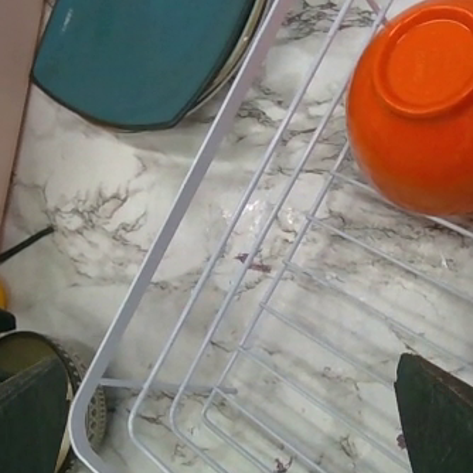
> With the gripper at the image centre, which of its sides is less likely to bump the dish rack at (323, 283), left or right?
Left
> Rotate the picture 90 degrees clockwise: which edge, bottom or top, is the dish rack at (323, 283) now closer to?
Bottom
